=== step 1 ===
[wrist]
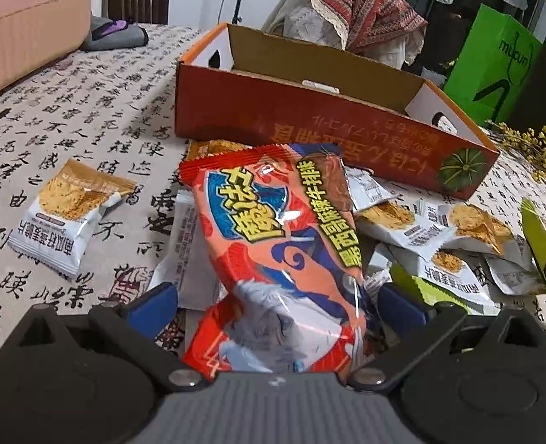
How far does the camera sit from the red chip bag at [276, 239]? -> 5.5 inches
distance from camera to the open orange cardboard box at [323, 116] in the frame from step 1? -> 9.9 inches
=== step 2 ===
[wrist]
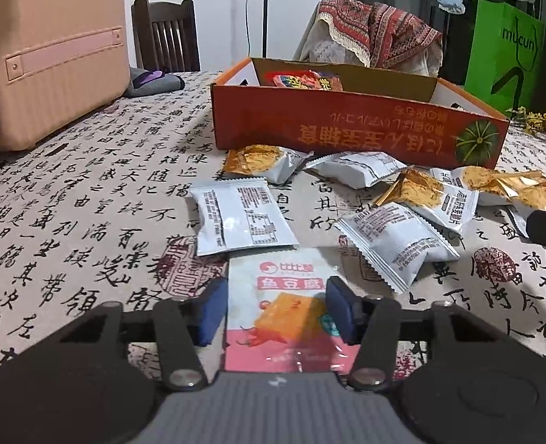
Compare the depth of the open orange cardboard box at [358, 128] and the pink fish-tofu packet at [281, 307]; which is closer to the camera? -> the pink fish-tofu packet
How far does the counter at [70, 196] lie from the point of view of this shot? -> 9.8 inches
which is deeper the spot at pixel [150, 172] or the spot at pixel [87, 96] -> the spot at pixel [87, 96]
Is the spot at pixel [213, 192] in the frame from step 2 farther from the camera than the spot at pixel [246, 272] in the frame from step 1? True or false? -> true
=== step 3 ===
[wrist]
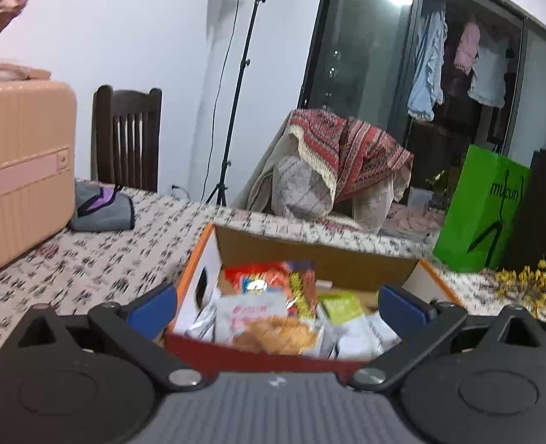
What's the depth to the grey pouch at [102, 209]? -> 20.4 inches
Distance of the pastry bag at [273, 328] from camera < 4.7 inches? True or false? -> false
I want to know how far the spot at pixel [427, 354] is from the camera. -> 2.7 inches
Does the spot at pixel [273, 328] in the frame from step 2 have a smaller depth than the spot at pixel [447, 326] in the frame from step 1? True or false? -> false
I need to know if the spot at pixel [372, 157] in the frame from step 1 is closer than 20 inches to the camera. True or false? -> true
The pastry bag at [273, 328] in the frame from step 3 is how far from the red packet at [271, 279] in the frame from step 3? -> 3.5 inches
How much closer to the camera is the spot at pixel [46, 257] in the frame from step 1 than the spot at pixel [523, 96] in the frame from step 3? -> 64.1 inches
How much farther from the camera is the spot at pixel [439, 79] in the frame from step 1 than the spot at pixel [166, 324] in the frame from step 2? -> 119.6 inches
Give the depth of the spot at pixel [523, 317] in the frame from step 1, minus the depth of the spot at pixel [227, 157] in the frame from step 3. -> -66.0 inches
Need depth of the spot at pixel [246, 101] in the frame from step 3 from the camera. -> 66.6 inches
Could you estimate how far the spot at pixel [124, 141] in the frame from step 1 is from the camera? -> 9.8 inches
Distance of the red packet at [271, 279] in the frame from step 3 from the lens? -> 13.5 inches
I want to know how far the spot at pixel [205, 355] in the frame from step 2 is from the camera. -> 5.6 inches
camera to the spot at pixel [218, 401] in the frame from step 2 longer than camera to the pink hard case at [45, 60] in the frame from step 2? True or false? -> false
